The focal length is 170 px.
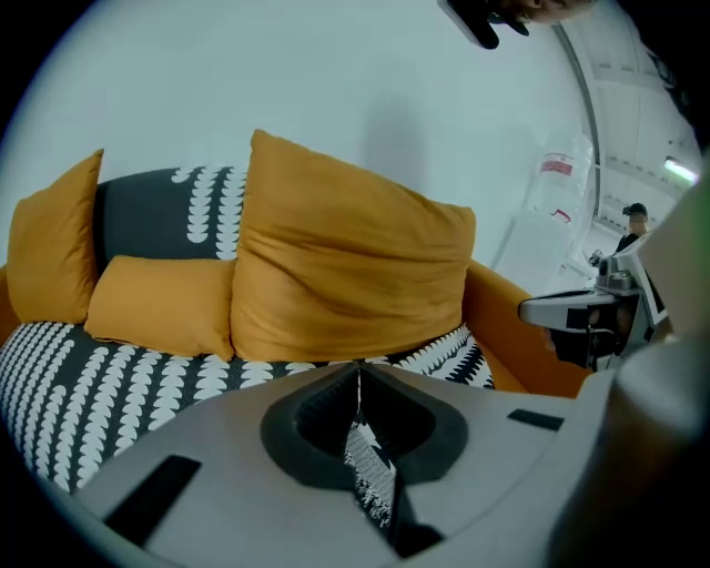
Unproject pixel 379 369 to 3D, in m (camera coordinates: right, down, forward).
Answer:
(0.013, 0.054, 0.098)

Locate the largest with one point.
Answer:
[343, 266]

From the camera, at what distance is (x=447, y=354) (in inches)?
12.60

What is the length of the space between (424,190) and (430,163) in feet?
0.316

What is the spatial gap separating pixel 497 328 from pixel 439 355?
0.181 metres

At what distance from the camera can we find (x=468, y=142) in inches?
18.25

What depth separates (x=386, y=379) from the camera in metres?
0.085

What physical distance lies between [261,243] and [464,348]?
0.465m

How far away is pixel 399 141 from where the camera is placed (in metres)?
0.408

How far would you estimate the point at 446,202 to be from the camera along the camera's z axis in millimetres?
568

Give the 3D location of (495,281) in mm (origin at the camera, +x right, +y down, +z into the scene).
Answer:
(352, -6, 368)

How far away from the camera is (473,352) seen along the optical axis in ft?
1.115

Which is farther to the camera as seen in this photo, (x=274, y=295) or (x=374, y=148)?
(x=374, y=148)

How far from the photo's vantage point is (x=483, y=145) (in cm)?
48.5

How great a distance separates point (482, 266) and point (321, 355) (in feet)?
1.561

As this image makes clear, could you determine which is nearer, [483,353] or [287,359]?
[287,359]

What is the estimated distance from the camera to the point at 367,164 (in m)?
0.416

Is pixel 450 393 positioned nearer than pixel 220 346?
Yes
